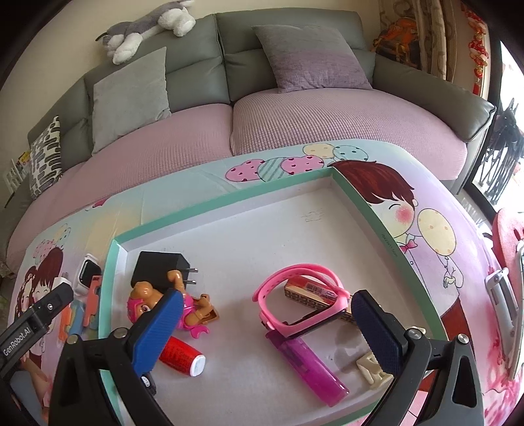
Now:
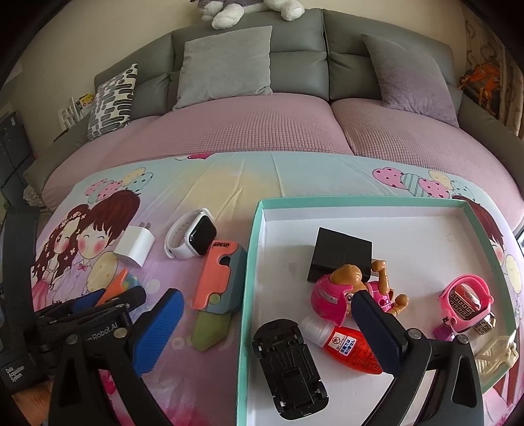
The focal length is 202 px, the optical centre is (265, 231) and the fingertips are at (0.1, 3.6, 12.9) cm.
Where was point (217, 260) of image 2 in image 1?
[93, 291]
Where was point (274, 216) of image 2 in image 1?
[130, 246]
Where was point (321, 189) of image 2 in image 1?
[170, 209]
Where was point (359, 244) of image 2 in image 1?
[168, 258]
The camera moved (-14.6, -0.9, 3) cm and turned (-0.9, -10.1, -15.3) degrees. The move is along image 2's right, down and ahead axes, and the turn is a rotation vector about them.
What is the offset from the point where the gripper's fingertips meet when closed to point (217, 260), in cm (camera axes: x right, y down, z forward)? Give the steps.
Same point in image 1: (93, 291)
Lens distortion: too large to triangulate
Estimated depth ≈ 18.1 cm
Right of the camera = (x - centre x) * depth / focal length = (217 - 265) * 18.1 / 202 = -4.3 cm
Down from the camera = (y - centre y) * depth / focal length = (260 - 231) * 18.1 / 202 = 2.6 cm
From the fingertips = (right, down, depth) - fingertips = (-4.3, 2.6, 18.1) - (0.1, 3.6, 12.9) = (-4.4, -1.0, 5.2) cm
Between the fingers? no
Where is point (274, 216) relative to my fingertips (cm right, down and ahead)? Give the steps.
Same point in image 1: (130, 246)
Lens distortion: too large to triangulate
Estimated depth ≈ 21.8 cm
Right of the camera = (x - centre x) * depth / focal length = (274 - 265) * 21.8 / 202 = 1.0 cm
Down from the camera = (y - centre y) * depth / focal length = (216 - 231) * 21.8 / 202 = -1.6 cm
From the fingertips = (right, down, depth) - fingertips = (1.0, -1.6, 21.8) - (0.1, 3.6, 12.9) = (0.9, -5.2, 8.9) cm
Between the fingers? no
